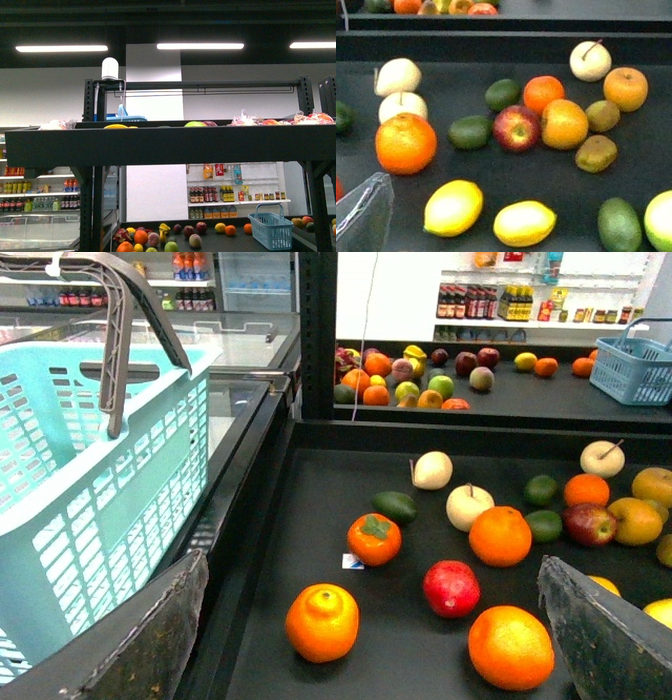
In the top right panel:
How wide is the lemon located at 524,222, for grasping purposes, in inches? I'd estimate 2.3 in.
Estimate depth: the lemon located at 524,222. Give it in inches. Roughly 23.0 in from the viewpoint.
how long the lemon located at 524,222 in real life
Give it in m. It comes to about 0.084 m.
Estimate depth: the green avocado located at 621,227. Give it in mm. Around 575 mm.
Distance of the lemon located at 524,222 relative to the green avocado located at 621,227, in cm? About 12.5 cm apart.
